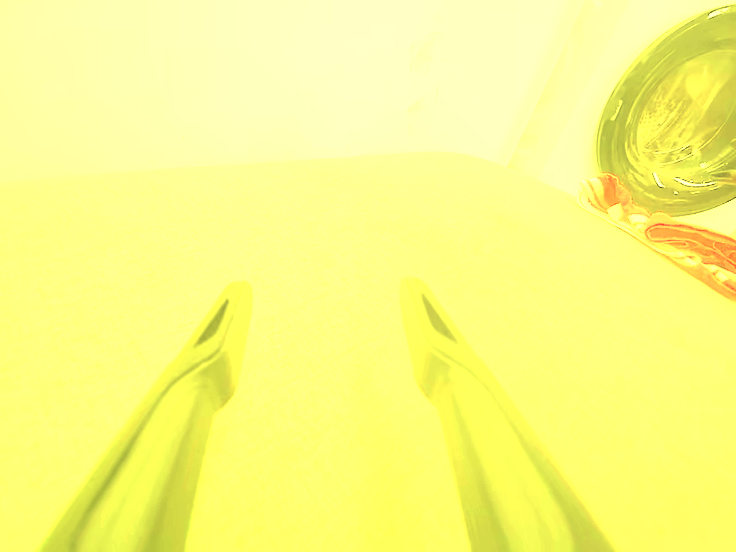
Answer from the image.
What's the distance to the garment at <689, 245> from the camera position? approx. 35.5 cm
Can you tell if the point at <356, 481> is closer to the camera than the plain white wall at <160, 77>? yep
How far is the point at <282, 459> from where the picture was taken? approx. 11.4 cm
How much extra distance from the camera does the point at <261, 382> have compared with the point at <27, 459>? approx. 4.0 cm
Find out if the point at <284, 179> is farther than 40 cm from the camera nope
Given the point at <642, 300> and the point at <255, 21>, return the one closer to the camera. the point at <642, 300>
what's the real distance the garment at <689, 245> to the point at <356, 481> approx. 39.6 cm
